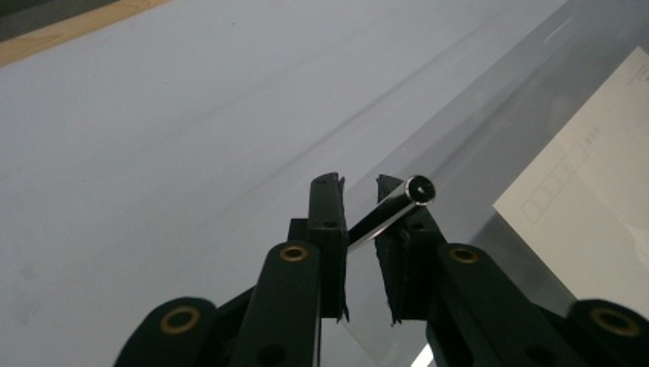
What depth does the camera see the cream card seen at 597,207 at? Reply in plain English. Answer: The distance between the lens and the cream card seen at 597,207 is 0.237 metres.
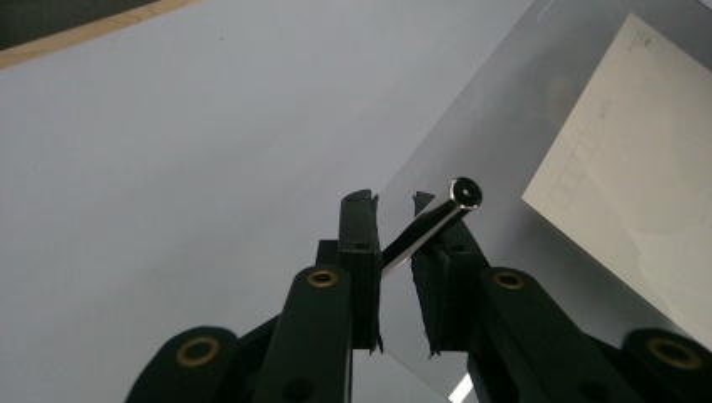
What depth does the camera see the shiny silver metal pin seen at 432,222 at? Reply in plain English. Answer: The distance between the lens and the shiny silver metal pin seen at 432,222 is 0.081 metres.
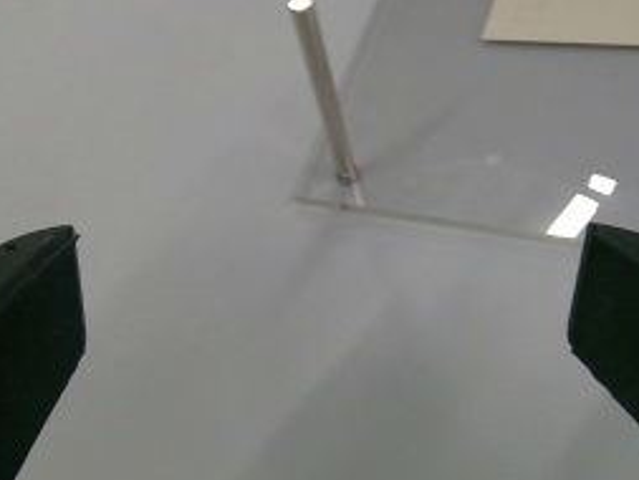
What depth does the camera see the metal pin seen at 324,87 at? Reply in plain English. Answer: The distance between the lens and the metal pin seen at 324,87 is 0.155 metres.
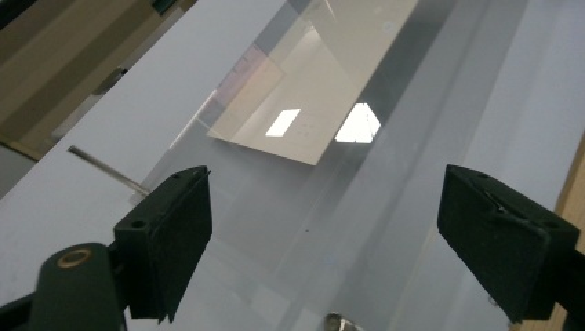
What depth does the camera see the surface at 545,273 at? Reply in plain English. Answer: The distance between the lens and the surface at 545,273 is 0.061 metres.
